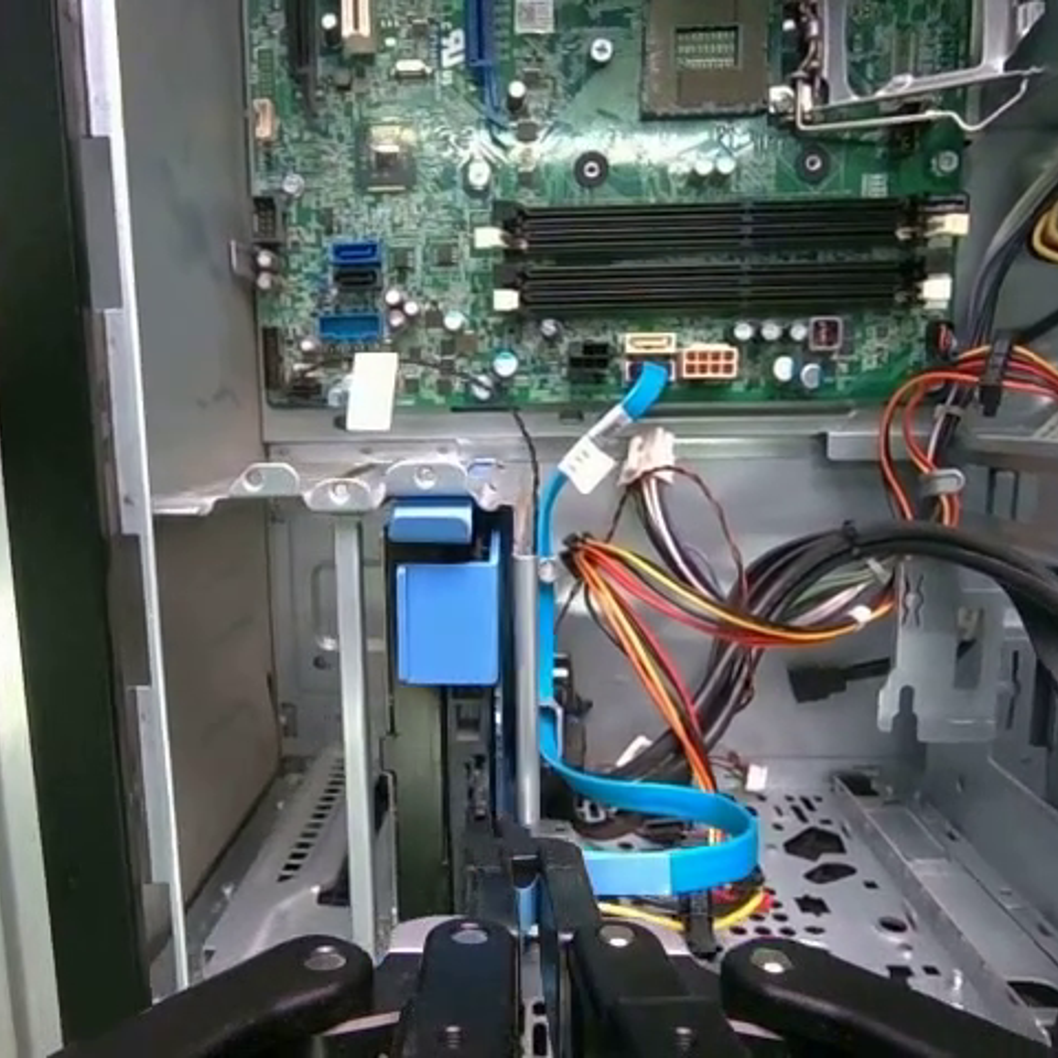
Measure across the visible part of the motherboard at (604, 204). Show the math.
Physical span ≈ 23.6 cm
Edges: (254, 204), (962, 204)
Apparent span = 962 - 254 = 708 px
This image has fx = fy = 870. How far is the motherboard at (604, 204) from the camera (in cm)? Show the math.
Depth = focal length * physical span / apparent span = 870 * 23.6 / 708 = 29.0 cm
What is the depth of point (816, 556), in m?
0.279
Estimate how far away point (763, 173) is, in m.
0.295
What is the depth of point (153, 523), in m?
0.184
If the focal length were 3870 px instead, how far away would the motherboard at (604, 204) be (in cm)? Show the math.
Depth = focal length * physical span / apparent span = 3870 * 23.6 / 708 = 129.0 cm
